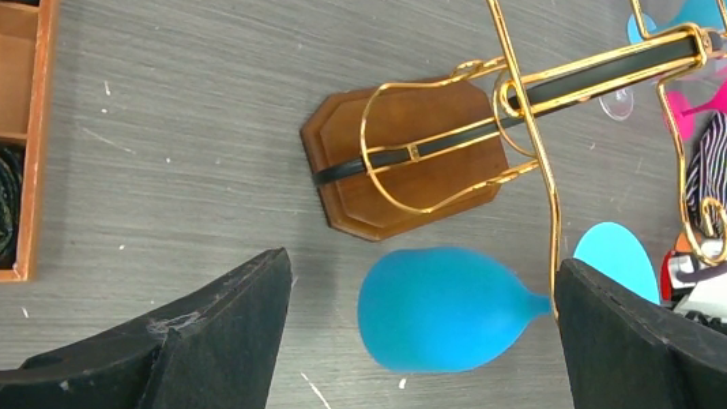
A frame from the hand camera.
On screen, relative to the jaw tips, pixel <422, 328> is lower.
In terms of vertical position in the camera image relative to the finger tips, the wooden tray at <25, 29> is further up.
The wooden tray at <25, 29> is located 36.3 centimeters from the end effector's fingertips.
